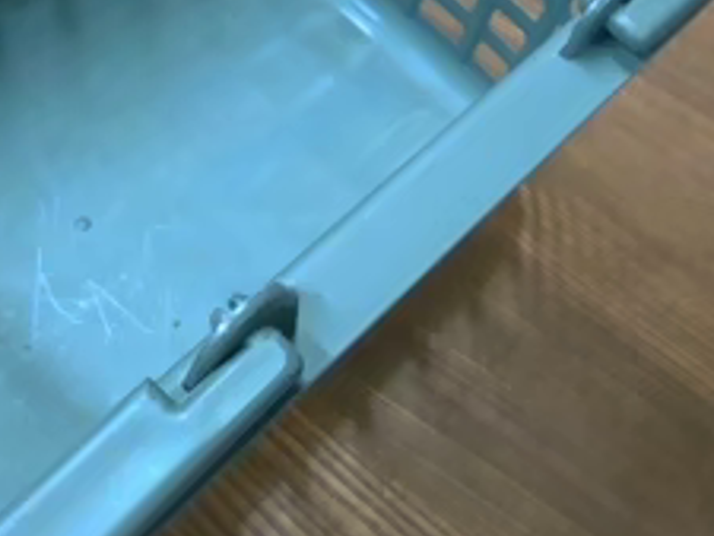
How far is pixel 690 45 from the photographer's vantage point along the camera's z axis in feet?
1.81

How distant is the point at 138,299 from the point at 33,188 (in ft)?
0.22

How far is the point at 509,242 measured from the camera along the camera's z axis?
487mm

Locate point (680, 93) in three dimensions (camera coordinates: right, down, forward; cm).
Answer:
(17.4, -9.4, 53.6)

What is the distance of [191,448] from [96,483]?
14 millimetres

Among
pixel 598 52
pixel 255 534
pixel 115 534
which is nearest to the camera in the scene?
pixel 115 534

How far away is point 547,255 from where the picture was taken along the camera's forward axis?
48.8 centimetres

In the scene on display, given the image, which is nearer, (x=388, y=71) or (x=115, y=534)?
(x=115, y=534)

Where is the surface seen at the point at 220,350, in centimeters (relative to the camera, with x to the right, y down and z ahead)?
(-2.0, 1.2, 15.7)

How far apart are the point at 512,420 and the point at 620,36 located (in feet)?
0.93

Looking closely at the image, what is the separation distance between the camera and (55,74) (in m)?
0.46

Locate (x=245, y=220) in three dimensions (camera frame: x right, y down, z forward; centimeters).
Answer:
(-4.7, -2.1, 44.6)

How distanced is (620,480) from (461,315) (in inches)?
3.89

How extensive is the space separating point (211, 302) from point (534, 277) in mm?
152

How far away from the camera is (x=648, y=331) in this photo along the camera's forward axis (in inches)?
18.80

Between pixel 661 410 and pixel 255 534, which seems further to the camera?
pixel 661 410

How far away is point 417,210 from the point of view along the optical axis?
7.05 inches

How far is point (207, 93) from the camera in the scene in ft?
1.53

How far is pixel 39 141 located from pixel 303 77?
0.389ft

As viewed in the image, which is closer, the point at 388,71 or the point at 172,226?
the point at 172,226

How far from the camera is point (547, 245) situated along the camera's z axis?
0.49 metres

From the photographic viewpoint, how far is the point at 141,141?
453 mm

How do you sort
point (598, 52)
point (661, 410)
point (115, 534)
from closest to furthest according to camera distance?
point (115, 534) < point (598, 52) < point (661, 410)
